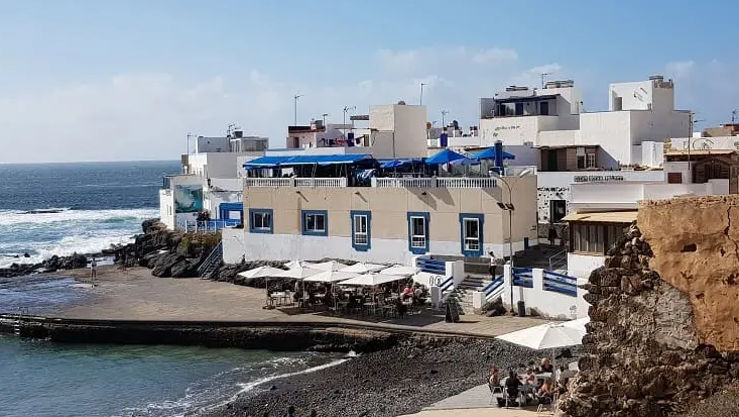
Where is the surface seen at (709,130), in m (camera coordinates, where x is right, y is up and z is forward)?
(19.37, 4.42, 54.24)

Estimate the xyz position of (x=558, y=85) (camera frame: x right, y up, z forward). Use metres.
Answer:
(12.41, 8.10, 62.61)

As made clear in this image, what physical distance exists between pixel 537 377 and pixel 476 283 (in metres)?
12.7

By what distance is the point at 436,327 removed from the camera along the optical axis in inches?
1206

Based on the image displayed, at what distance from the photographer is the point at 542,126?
184 ft

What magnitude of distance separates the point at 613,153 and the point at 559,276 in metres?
21.2

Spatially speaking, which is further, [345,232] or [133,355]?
[345,232]

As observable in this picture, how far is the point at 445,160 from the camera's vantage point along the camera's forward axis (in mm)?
39192

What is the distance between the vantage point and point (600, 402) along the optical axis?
11144 mm

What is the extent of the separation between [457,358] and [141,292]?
19171 millimetres

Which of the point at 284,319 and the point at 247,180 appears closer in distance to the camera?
the point at 284,319

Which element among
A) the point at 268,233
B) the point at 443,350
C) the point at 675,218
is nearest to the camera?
the point at 675,218

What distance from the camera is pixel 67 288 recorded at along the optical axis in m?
46.4

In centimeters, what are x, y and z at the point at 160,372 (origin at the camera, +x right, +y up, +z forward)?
(-661, -517, 2997)

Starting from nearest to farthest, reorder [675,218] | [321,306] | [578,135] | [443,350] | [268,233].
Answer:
[675,218], [443,350], [321,306], [268,233], [578,135]

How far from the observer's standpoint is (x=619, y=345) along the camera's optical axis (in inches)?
435

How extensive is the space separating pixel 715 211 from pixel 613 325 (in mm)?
1767

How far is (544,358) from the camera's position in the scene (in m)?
24.7

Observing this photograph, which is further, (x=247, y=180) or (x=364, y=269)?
(x=247, y=180)

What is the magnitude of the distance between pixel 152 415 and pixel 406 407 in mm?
7007

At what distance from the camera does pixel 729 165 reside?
1404 inches

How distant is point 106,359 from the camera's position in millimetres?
32067

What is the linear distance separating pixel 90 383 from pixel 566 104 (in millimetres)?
38737
